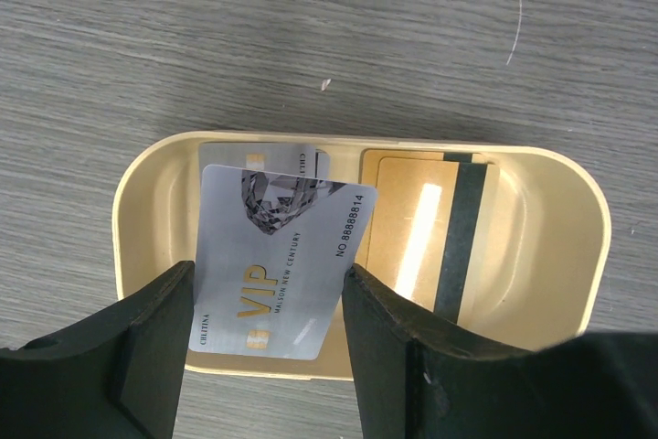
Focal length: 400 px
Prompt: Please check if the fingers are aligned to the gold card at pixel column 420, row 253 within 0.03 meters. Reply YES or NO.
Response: NO

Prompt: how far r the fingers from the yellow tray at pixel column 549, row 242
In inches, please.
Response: 5.0 inches

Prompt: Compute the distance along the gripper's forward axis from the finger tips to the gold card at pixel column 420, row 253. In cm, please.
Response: 2.8 centimeters

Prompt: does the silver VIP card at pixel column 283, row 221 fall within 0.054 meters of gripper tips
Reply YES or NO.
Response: YES

